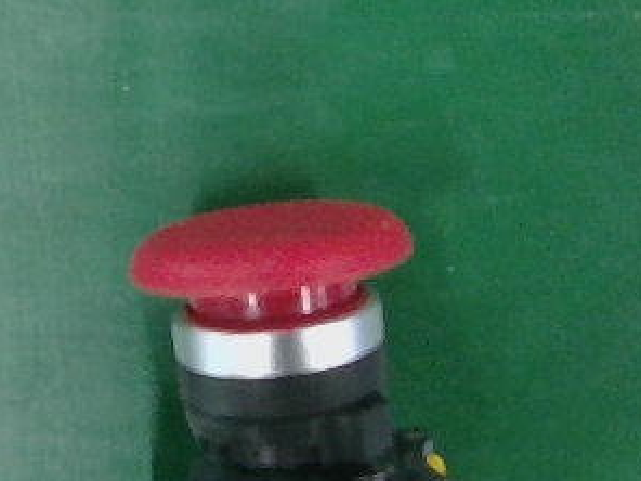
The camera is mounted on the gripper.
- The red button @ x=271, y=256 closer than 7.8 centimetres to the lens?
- No
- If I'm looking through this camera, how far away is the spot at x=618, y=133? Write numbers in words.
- Sixteen centimetres
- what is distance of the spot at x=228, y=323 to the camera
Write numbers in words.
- Fourteen centimetres
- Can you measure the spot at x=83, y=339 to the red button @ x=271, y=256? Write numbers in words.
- Four centimetres
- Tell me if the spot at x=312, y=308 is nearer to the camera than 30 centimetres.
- Yes
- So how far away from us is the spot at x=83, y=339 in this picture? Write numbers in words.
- Sixteen centimetres
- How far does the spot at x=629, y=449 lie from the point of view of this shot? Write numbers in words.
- Seventeen centimetres
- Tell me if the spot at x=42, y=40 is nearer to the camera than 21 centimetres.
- Yes
